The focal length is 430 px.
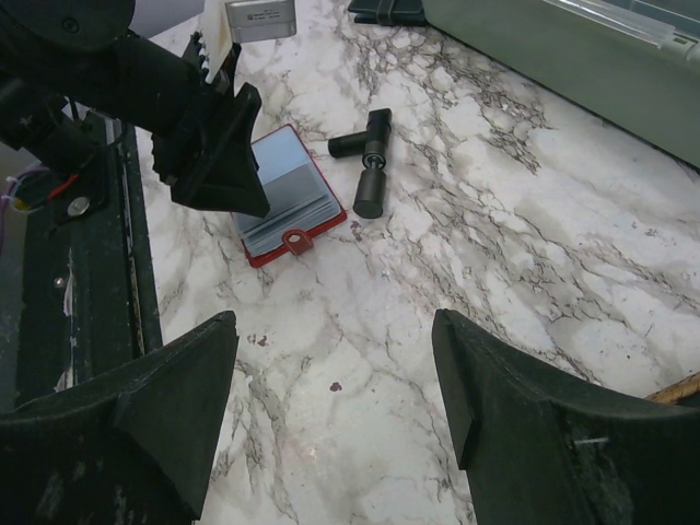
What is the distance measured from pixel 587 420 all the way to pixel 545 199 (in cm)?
35.3

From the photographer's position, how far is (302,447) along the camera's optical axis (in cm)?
32.2

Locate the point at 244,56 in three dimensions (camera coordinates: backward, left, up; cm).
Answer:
(-59.0, 15.1, 29.0)

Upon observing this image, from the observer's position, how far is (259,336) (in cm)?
37.6

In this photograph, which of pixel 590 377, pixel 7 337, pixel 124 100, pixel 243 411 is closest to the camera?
pixel 124 100

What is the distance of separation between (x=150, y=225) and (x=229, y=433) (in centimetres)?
25.8

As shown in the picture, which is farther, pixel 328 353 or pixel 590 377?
pixel 328 353

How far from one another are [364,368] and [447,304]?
8.4cm

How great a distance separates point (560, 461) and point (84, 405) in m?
0.077

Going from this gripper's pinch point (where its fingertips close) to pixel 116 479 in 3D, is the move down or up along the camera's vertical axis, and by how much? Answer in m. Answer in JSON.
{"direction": "down", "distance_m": 0.018}

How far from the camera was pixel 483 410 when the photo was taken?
0.099m

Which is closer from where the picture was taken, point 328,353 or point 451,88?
point 328,353

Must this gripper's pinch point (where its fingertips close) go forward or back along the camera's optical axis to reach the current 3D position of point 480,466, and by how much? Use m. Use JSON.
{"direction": "back", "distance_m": 0.047}

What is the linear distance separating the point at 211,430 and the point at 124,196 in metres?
0.476

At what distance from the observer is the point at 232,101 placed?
290mm

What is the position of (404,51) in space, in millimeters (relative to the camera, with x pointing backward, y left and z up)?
(-512, -61, 257)

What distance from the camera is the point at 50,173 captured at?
1.842 ft

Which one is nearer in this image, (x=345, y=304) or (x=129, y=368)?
(x=129, y=368)

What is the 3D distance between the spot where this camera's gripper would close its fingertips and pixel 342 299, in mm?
224

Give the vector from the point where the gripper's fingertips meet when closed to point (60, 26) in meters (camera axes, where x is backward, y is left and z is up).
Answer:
(-0.039, 0.124, 0.126)

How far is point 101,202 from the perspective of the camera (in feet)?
1.661

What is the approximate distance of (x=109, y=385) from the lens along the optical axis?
0.085 metres

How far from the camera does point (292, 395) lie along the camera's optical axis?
343mm

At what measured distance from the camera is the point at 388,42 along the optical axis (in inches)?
20.81

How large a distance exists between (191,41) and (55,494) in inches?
13.08

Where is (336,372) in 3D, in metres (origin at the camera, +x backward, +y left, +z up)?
(-0.344, 0.014, -0.086)

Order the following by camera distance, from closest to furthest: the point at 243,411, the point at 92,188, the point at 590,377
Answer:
the point at 590,377
the point at 243,411
the point at 92,188
